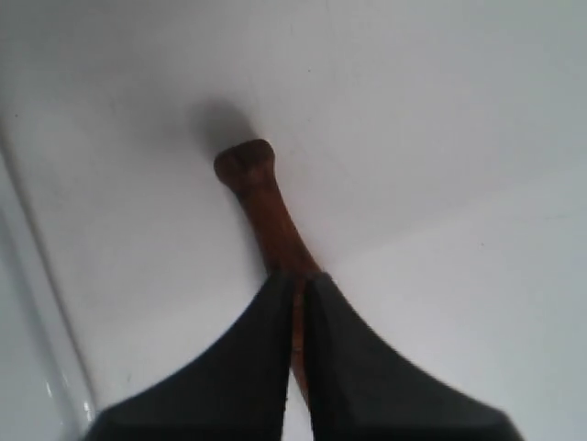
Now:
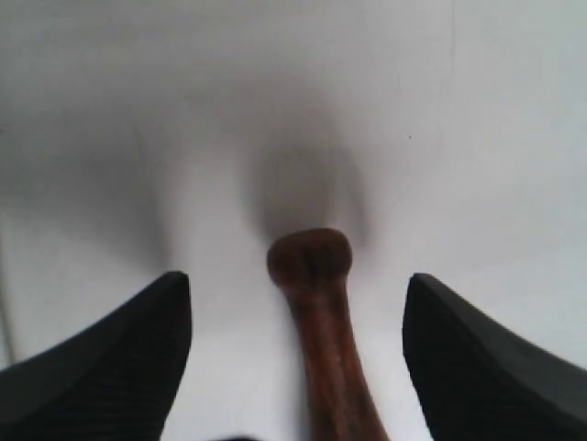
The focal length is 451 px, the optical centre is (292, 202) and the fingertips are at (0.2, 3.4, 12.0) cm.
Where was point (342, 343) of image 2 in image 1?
[276, 209]
